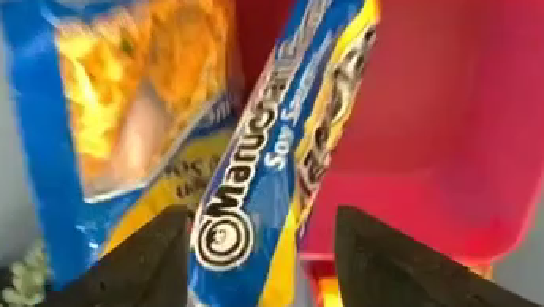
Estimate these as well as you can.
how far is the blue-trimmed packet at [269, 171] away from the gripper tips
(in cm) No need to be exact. ~3 centimetres
